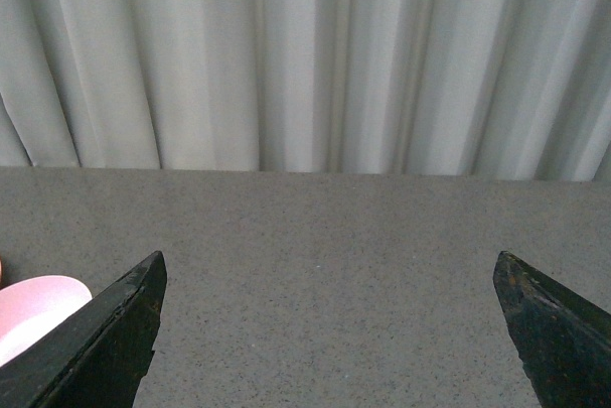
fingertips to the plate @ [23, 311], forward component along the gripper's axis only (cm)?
21.0 cm
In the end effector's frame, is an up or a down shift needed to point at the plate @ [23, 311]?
down
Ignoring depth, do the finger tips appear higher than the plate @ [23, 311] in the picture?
yes
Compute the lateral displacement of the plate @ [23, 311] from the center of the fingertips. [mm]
287 mm left
